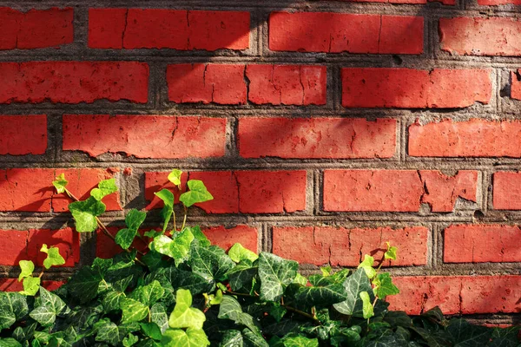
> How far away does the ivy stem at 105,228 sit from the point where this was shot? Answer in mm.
I'd estimate 1130 millimeters.
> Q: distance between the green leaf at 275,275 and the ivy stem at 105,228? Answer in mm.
About 284 millimeters, straight-line.
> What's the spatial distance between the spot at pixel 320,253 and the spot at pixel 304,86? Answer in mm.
Just about 265 millimeters.
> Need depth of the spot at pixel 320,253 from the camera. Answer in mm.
1156 millimeters or so.
